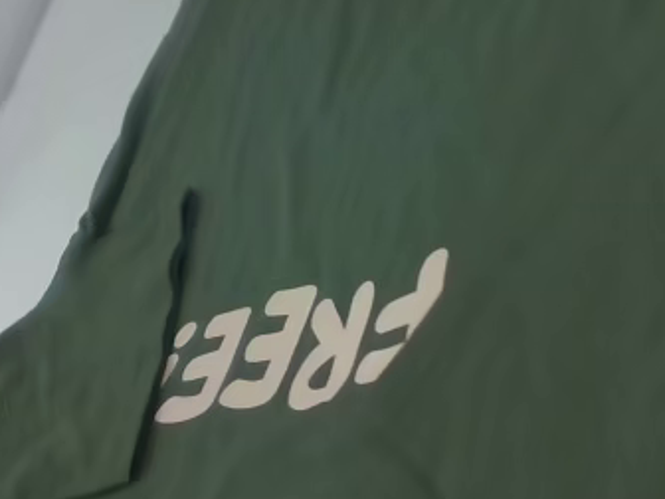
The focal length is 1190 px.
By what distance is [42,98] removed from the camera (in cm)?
95.7

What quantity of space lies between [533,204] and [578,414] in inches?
3.20

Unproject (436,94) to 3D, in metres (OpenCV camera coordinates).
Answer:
(0.040, -0.059, 0.459)

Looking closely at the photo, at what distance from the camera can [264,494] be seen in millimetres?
418

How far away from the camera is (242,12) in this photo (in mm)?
669

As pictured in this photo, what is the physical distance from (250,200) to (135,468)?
0.129 m

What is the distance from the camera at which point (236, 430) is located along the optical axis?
45.4cm

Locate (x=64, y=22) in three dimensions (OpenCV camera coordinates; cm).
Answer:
(-22.7, -19.2, 102.1)

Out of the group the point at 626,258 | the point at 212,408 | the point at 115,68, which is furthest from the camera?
the point at 115,68

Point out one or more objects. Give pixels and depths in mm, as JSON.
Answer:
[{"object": "shirt", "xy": [539, 181], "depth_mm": 382}]

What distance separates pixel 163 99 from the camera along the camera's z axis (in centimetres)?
69.6

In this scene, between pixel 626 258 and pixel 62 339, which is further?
pixel 62 339

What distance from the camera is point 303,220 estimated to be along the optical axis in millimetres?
495

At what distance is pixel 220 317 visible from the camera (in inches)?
20.21

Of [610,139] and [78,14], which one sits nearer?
[610,139]

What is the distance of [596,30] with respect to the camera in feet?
1.296

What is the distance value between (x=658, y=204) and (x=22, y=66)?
826mm

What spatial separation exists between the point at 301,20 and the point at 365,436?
0.899 feet
